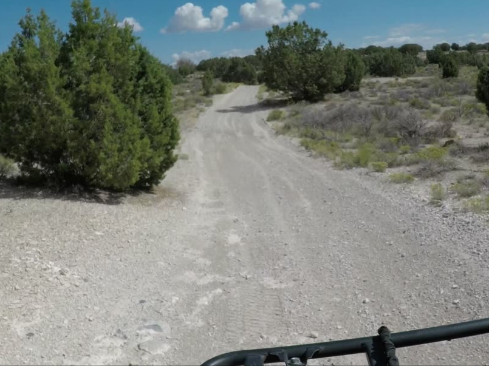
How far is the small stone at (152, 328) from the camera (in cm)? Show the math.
Edges: (139, 327), (163, 330)
True span ≈ 27.2 cm
Span in the image = √((163 - 139)² + (330 - 327)²) = 24 px
Focal length ≈ 520 px
Distance = focal length × true span / span in the image = 520 × 27.2 / 24 = 589.3 cm
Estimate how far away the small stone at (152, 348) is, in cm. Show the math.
Edges: (137, 347), (171, 346)
True span ≈ 35.1 cm
Span in the image = √((171 - 137)² + (347 - 346)²) = 34 px
Distance = focal length × true span / span in the image = 520 × 35.1 / 34 = 536.8 cm
